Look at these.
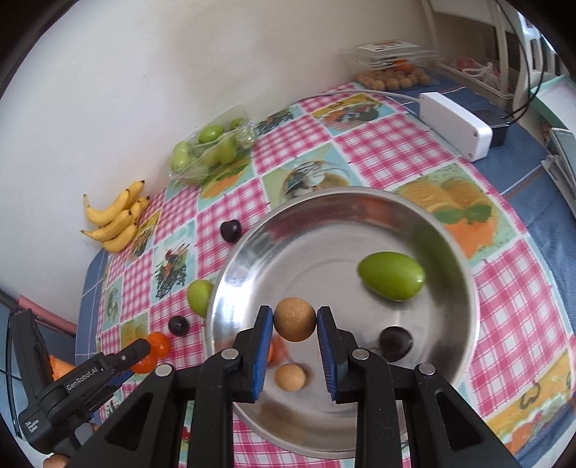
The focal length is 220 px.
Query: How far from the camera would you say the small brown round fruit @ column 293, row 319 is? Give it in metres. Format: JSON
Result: {"estimate_m": 0.113}
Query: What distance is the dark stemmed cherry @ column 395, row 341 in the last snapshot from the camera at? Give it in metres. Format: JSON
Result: {"estimate_m": 0.139}
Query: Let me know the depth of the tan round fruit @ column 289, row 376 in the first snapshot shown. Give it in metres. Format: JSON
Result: {"estimate_m": 0.160}
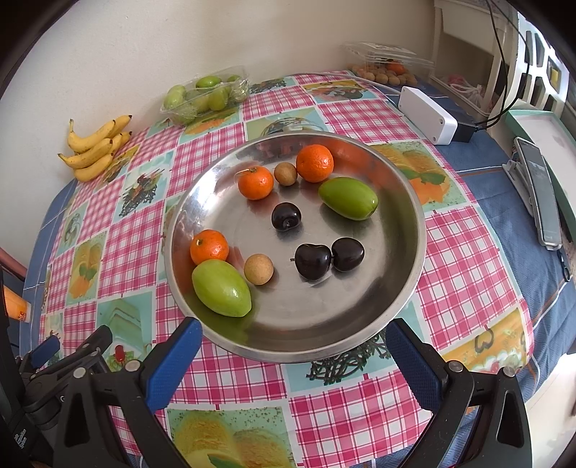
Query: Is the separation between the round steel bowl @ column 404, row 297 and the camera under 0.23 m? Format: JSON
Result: {"estimate": true}
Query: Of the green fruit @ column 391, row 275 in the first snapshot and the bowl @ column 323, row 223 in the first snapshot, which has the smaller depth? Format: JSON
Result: {"estimate": "green fruit"}
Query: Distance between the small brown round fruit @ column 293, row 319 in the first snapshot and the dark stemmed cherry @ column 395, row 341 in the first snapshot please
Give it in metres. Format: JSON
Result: {"estimate_m": 0.084}
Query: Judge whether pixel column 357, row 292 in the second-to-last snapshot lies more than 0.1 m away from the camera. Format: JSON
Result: {"estimate": true}
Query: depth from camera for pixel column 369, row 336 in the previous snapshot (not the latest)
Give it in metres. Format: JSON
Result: {"estimate_m": 0.167}
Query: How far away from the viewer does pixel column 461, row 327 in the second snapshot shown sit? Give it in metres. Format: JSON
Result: {"estimate_m": 0.142}
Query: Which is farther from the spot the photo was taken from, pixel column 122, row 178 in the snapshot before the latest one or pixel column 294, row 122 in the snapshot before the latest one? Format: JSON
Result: {"estimate": "pixel column 122, row 178 in the snapshot before the latest one"}
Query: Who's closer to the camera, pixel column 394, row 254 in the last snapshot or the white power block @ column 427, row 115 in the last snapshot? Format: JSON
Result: {"estimate": "pixel column 394, row 254 in the last snapshot"}
